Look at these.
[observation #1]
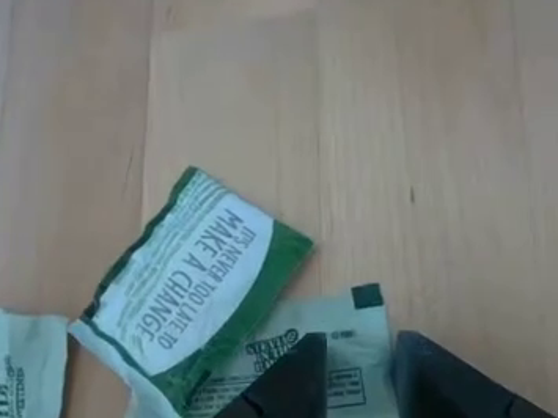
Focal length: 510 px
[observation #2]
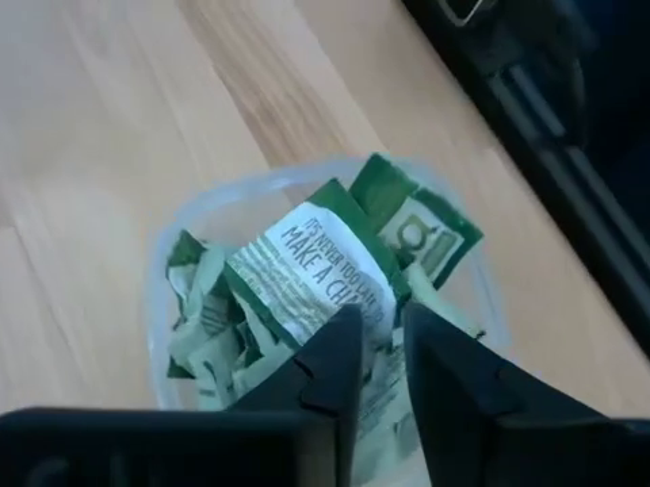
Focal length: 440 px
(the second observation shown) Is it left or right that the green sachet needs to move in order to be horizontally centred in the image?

Left

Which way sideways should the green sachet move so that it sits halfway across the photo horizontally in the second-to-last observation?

Right

